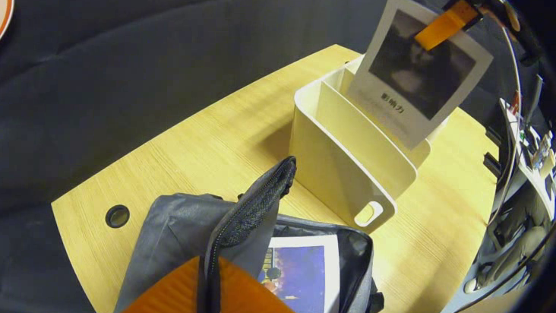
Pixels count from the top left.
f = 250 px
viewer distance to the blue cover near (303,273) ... 347 millimeters
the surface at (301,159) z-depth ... 461 millimeters
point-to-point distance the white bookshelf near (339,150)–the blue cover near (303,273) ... 222 millimeters
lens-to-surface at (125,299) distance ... 264 millimeters
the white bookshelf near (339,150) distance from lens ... 364 millimeters
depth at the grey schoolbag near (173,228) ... 362 millimeters
